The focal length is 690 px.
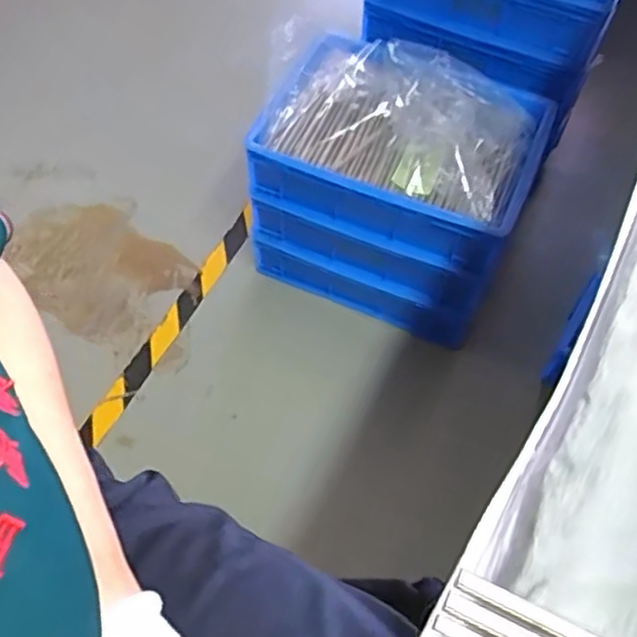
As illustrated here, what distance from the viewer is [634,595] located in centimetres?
26.7

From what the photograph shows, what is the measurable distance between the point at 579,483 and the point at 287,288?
97.4 cm

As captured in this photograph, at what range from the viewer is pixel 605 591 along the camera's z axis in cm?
26.7

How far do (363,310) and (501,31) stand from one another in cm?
50.3

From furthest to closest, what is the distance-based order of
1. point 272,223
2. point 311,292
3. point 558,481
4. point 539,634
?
point 311,292, point 272,223, point 558,481, point 539,634

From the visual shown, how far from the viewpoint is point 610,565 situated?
0.273 meters

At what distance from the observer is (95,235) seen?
1.236m

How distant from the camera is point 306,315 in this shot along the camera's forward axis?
1.233 meters

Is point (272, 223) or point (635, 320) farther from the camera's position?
point (272, 223)

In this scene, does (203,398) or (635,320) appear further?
(203,398)

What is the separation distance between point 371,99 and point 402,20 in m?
0.208

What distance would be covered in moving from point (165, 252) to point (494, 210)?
0.589m

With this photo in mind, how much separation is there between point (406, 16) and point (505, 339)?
56.2cm

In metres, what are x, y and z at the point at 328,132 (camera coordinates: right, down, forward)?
(0.014, -0.272, 1.008)

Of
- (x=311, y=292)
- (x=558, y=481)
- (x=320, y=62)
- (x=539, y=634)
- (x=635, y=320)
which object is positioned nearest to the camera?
(x=539, y=634)

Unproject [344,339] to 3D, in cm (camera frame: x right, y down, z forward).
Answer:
(4.7, 3.8, 121.7)

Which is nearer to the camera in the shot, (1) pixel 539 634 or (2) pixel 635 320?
(1) pixel 539 634

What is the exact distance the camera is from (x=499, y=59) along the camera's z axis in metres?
1.118

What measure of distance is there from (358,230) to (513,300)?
0.321 metres

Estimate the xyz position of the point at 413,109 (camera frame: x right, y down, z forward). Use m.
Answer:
(0.139, -0.305, 1.003)

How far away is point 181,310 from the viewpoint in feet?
3.968

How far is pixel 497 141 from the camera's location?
1.045m

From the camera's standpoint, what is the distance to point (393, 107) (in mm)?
1020
